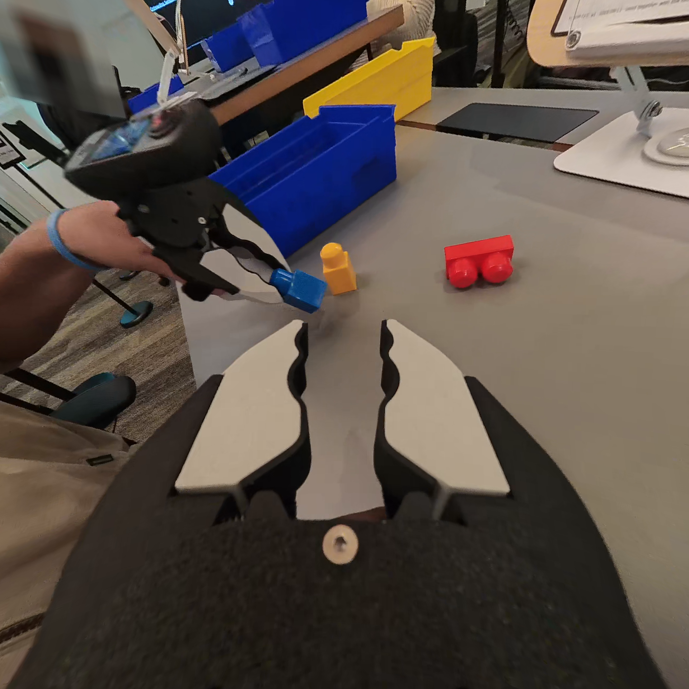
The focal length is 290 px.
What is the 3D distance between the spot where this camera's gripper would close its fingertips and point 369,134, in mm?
405

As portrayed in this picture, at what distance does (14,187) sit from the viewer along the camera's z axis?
344.1 centimetres

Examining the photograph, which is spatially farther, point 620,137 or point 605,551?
point 620,137

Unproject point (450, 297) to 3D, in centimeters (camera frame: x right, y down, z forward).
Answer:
(11.4, -5.1, 31.1)

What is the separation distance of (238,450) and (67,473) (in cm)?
33.1

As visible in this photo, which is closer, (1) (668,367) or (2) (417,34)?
(1) (668,367)

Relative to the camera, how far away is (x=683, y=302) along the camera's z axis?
0.232 metres

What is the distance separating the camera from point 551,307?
0.266 meters

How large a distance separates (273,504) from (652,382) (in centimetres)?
27.7

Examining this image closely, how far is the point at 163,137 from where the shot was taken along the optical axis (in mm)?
164

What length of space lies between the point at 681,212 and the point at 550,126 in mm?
270

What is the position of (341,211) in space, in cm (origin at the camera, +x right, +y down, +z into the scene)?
(-0.4, -21.7, 47.1)

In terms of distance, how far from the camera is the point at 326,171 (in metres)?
0.412

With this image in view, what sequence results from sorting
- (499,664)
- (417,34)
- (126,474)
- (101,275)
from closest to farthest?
1. (499,664)
2. (126,474)
3. (417,34)
4. (101,275)

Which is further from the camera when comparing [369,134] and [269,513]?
[369,134]

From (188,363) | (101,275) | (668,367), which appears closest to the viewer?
(668,367)

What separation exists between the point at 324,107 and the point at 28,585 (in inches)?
28.72

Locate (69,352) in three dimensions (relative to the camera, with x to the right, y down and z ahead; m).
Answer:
(-1.953, 0.055, 2.053)

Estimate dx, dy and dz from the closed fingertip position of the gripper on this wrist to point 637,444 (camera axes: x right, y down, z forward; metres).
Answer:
(0.191, 0.074, 0.045)

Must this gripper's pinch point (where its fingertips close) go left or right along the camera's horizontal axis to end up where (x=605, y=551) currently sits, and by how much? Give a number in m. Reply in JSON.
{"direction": "right", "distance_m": 0.048}

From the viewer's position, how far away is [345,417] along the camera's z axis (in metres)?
0.265

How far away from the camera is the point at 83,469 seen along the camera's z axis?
29.2cm

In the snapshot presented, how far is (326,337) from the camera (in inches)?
13.08

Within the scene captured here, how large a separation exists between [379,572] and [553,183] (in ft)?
1.572

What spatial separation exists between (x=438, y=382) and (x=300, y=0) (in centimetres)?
99.6

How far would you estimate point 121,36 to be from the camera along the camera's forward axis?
3246mm

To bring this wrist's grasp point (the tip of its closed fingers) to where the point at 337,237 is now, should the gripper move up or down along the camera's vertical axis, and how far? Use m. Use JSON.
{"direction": "up", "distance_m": 0.159}
